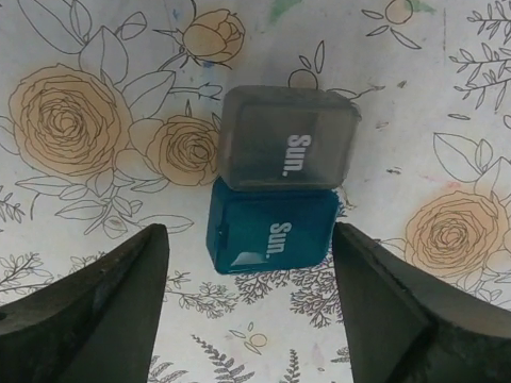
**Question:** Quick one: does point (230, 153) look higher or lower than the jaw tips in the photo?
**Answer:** higher

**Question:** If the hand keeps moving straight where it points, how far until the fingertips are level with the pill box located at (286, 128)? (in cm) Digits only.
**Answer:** 1.0

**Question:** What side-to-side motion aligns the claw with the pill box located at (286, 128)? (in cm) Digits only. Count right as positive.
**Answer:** 1.0

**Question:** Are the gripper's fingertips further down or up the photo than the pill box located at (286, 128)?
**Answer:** down

